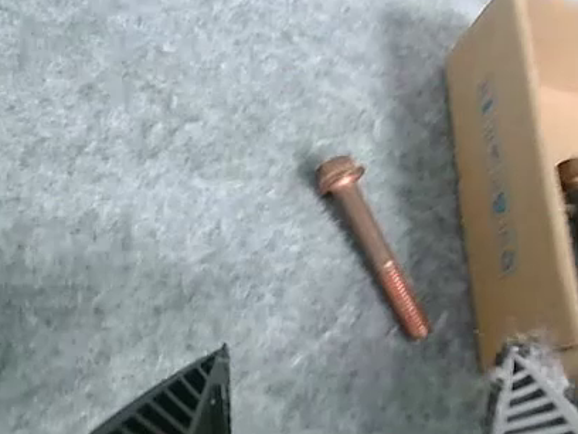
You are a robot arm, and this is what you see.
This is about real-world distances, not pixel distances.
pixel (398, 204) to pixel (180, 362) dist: 11.8 cm
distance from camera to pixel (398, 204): 27.5 cm
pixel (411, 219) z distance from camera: 27.3 cm
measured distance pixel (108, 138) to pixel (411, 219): 12.8 cm
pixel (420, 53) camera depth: 32.8 cm
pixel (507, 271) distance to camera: 23.9 cm
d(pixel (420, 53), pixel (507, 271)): 13.6 cm
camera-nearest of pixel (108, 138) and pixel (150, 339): pixel (150, 339)
